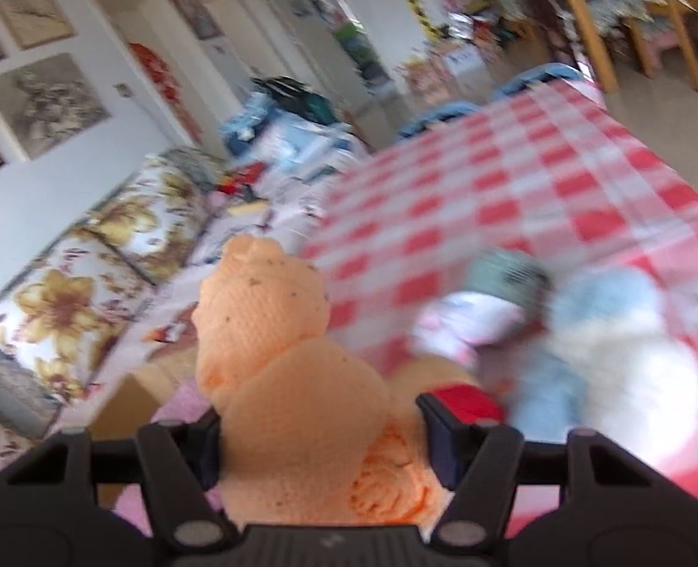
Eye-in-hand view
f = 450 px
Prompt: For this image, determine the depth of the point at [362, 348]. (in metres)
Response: 0.46m

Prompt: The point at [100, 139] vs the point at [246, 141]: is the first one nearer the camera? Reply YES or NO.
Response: YES

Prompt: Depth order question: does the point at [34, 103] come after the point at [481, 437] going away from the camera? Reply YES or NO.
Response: YES

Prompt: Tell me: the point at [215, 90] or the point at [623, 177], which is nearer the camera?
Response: the point at [623, 177]

